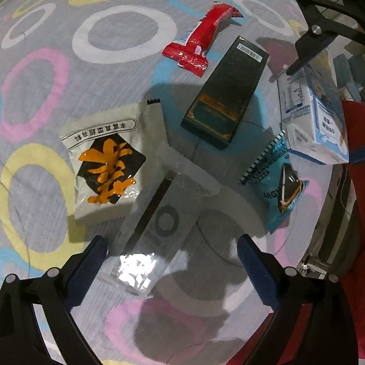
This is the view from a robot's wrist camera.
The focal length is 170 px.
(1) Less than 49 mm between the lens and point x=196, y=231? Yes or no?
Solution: no
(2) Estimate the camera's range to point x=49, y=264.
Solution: 97 mm
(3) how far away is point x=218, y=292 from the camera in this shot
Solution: 120 mm
